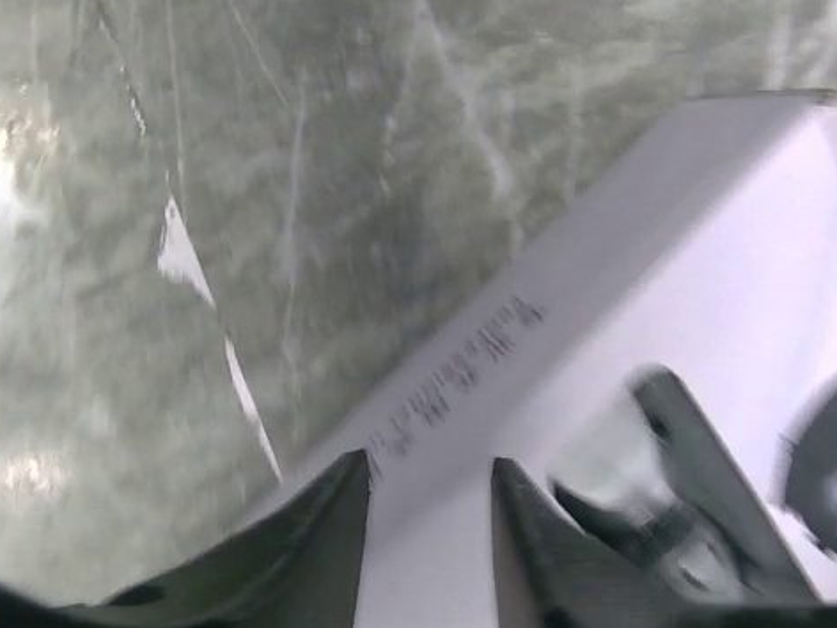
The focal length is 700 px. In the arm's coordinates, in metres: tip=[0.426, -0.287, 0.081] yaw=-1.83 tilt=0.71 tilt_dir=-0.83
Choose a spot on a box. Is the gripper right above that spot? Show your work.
Box: at (729, 275)
Where the gripper would land: (343, 384)
Gap right in the image ~ 0.086 m
Gap up in the image ~ 0.036 m
Image right, in the arm's axes = (cos(yaw), sin(yaw)) = (cos(-1.83), sin(-1.83)) = (-0.256, -0.967)
Image up, in the arm's axes = (-sin(yaw), cos(yaw)) = (0.967, -0.256)
Move = gap right * image right + gap up * image up = 0.086 * (-0.256, -0.967) + 0.036 * (0.967, -0.256) = (0.013, -0.092) m
Goal = tip + move = (0.426, -0.287) + (0.013, -0.092) = (0.439, -0.379) m
Distance to move = sqrt(0.013**2 + (-0.092)**2) = 0.093 m
Lined up (within 0.02 m)? 0.093 >= 0.02, so no
